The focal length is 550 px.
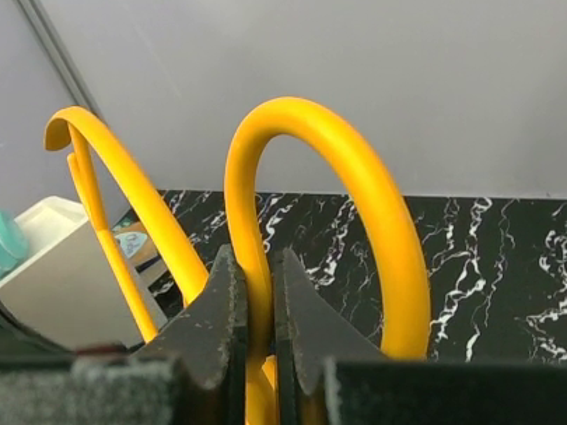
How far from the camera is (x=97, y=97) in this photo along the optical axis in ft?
3.553

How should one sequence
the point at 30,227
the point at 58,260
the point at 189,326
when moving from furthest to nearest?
the point at 30,227
the point at 58,260
the point at 189,326

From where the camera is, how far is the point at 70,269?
62.9 cm

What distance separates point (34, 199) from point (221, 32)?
478 millimetres

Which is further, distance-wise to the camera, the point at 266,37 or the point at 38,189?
the point at 38,189

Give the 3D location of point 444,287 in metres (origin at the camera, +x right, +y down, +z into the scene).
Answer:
(0.219, 0.102, 0.757)

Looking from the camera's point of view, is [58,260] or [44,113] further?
[44,113]

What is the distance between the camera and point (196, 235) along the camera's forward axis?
40.68 inches

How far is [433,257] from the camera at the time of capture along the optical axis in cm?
80.5

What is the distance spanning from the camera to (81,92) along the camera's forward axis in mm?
1075

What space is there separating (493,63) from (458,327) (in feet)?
1.149

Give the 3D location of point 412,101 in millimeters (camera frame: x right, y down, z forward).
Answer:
(192, -166, 816)

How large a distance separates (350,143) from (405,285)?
24mm

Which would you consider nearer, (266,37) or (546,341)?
(546,341)

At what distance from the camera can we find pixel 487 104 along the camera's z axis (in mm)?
771

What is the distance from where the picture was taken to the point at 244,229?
12.3cm

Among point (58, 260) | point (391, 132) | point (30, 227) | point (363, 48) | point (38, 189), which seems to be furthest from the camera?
point (38, 189)

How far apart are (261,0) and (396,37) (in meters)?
0.207

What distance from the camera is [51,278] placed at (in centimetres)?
61.4

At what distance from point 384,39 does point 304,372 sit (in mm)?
756

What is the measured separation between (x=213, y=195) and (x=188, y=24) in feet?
1.212

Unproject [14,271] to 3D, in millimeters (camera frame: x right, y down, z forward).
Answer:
(-293, 65, 591)

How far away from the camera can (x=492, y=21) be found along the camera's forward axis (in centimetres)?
69.1
